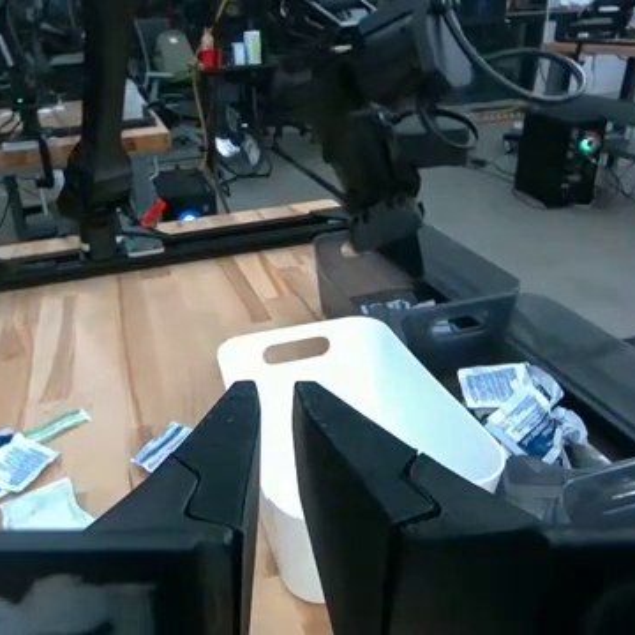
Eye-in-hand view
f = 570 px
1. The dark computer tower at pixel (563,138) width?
41 centimetres
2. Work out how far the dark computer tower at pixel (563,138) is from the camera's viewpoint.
293 centimetres
